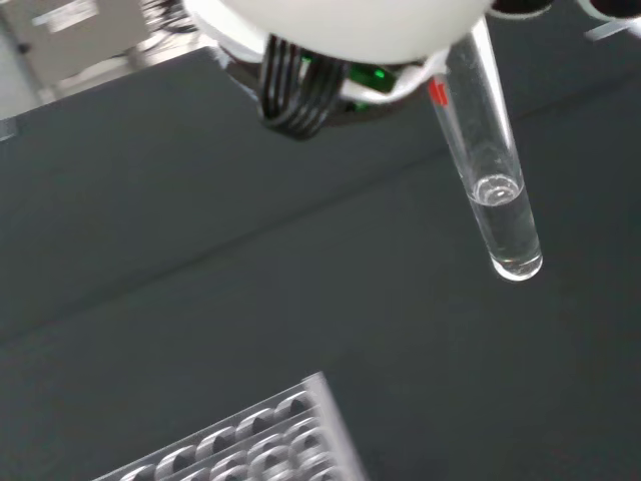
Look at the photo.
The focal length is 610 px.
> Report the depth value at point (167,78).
Around 74.9 cm
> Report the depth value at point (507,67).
Around 68.6 cm
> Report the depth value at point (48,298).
Around 53.9 cm
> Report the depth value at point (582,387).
Around 43.3 cm
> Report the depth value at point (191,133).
Around 67.2 cm
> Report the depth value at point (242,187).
Around 60.6 cm
